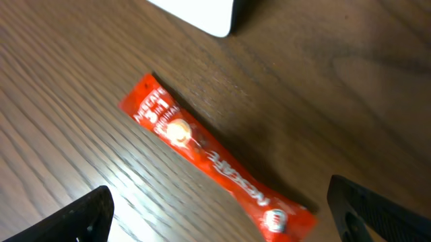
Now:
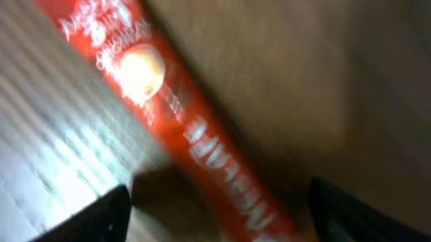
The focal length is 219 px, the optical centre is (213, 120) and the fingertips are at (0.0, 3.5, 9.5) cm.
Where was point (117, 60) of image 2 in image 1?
[164, 129]
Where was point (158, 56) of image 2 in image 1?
[186, 124]
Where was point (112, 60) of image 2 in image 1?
[162, 129]
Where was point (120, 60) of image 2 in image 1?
[166, 128]
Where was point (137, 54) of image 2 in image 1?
[174, 124]
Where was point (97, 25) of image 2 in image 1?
[152, 114]
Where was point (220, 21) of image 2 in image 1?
[219, 95]
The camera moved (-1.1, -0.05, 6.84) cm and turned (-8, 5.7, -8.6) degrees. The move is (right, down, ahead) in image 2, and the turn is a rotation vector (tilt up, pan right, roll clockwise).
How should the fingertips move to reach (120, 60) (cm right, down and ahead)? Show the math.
Match in image 1: (166, 128)
Lens distortion: small
Corrected for the turn = (166, 128) rotated by (8, -5.7, 8.6) degrees = (144, 88)
Disparity in y = 88 - 60 = 28 px
Pixels from centre = 88 - 120 = -32 px
Depth = (focal length · move down - pixels from centre · move ahead) / disparity = (219 · (-0.05) - (-32) · 6.84) / 28 = (-10.95 - (-218.88)) / 28 = 207.93 / 28 = 7.4 cm
Right of the camera = (x - centre x) · depth / focal length = (120 - 213) · 7.4 / 219 = -3.1 cm
Down from the camera = (y - centre y) · depth / focal length = (60 - 120) · 7.4 / 219 = -2.0 cm
Offset = (right, down, depth) - fingertips = (-3.1, -2.0, 7.4) - (0.0, 3.5, 9.5) = (-3.1, -5.5, -2.1) cm
If I closed now, would that point be between the fingertips? no
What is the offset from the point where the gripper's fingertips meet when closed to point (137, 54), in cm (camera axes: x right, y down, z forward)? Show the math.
Match in image 1: (174, 124)
Lens distortion: small
Corrected for the turn = (174, 124) rotated by (8, -5.7, 8.6) degrees = (153, 85)
Disparity in y = 85 - 54 = 31 px
Pixels from centre = 85 - 120 = -35 px
Depth = (focal length · move down - pixels from centre · move ahead) / disparity = (219 · (-0.05) - (-35) · 6.84) / 31 = (-10.95 - (-239.4)) / 31 = 228.45 / 31 = 7.4 cm
Right of the camera = (x - centre x) · depth / focal length = (137 - 213) · 7.4 / 219 = -2.6 cm
Down from the camera = (y - centre y) · depth / focal length = (54 - 120) · 7.4 / 219 = -2.2 cm
Offset = (right, down, depth) - fingertips = (-2.6, -2.2, 7.4) - (0.0, 3.5, 9.5) = (-2.6, -5.7, -2.1) cm
If I closed now, would that point be between the fingertips? no
